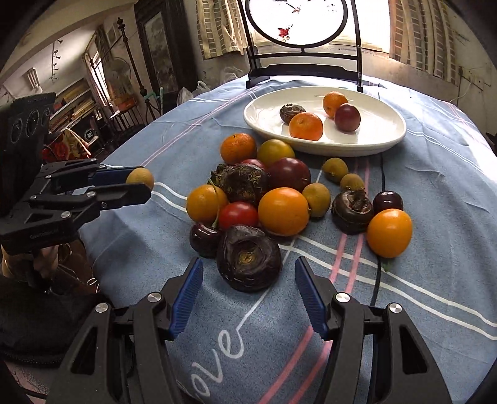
Input: Find the true width of the orange fruit at pixel (283, 208). Reply in plain English.
Output: Around 1.5 inches, I'd say.
Input: Which sits in front relative to the camera, the white oval plate or the orange fruit at pixel (283, 208)? Reply in plain English.
Output: Going with the orange fruit.
Input: depth of the dark brown chestnut at pixel (353, 213)
Reply in plain English.
Output: The depth is 5.1 inches.
